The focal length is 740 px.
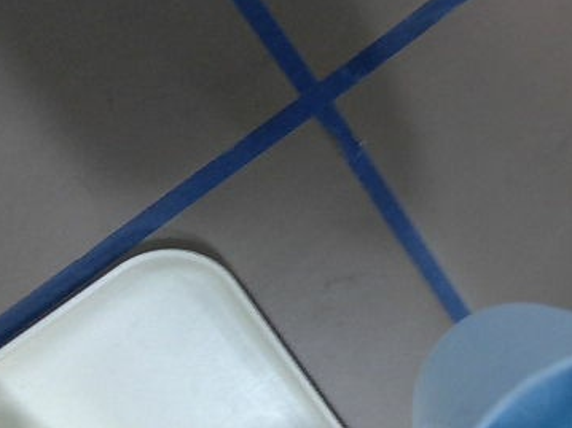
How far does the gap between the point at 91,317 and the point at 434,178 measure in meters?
0.173

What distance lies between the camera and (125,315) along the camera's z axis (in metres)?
0.342

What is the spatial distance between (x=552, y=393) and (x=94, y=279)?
212 mm

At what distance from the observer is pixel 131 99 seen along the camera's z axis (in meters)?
0.331

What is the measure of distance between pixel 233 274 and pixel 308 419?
0.083m

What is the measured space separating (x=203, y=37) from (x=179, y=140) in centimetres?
4.7

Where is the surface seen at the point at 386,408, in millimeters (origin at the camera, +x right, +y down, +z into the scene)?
(52, 101, 379)

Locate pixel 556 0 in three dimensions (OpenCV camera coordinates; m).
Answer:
(0.135, -0.107, 0.358)

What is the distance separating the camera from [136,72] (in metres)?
0.330

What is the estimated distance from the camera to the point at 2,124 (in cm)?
32.4

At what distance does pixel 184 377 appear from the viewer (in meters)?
0.352

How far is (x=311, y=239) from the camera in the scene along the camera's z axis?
0.357 meters

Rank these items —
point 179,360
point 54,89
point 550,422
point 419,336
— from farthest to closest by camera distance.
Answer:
point 419,336
point 179,360
point 54,89
point 550,422

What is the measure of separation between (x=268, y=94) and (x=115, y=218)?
3.47 inches

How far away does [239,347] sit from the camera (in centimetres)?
35.4

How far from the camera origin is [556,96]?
1.203 ft

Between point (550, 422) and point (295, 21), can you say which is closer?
point (550, 422)

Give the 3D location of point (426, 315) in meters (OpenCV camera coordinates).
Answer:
(0.072, 0.053, 0.374)

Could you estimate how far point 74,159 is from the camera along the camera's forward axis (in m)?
0.331

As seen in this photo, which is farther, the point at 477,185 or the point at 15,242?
the point at 477,185

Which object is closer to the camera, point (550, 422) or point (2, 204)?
point (550, 422)

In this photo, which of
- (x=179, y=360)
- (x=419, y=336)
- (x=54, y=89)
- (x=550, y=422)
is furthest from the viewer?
(x=419, y=336)
